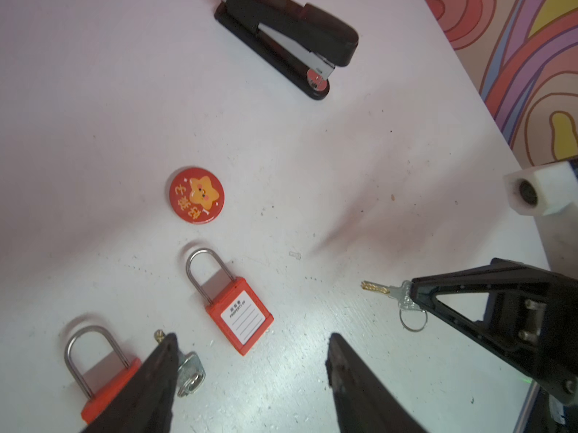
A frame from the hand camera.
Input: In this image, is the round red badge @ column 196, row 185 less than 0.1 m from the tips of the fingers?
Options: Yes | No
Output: No
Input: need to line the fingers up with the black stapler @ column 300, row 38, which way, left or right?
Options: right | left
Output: right
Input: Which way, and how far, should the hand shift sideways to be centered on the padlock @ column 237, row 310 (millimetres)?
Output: left: 11 mm
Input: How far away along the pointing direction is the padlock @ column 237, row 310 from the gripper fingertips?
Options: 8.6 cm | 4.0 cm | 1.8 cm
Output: 8.6 cm
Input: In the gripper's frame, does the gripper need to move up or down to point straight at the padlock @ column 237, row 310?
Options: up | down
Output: down
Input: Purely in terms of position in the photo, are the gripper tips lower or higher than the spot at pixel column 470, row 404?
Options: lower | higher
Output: higher
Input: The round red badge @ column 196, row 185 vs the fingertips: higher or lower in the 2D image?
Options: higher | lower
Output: higher
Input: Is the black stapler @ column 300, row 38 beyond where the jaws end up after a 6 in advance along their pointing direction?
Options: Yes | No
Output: Yes
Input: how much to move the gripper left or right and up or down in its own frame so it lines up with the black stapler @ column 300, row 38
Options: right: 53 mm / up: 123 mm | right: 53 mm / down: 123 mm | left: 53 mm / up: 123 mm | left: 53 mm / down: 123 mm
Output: right: 53 mm / up: 123 mm
